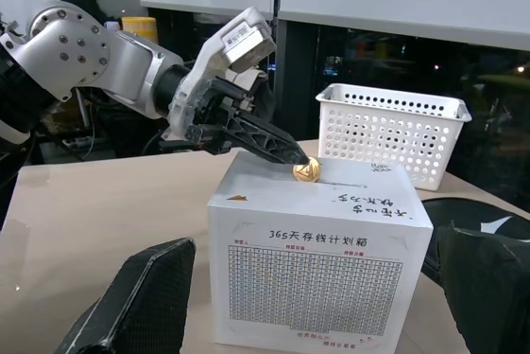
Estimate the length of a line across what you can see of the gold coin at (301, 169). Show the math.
Real size: about 2.3 cm
Edge pixels: (292, 169), (320, 169)
Size in pixels = 320 - 292 = 28 px
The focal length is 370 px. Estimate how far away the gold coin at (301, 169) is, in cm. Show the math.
Depth = focal length * real size / size in pixels = 370 * 2.3 / 28 = 30.4 cm
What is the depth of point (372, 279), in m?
0.28
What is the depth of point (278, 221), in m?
0.26
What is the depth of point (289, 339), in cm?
31.6
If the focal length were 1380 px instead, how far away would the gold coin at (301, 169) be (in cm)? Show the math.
Depth = focal length * real size / size in pixels = 1380 * 2.3 / 28 = 113.4 cm
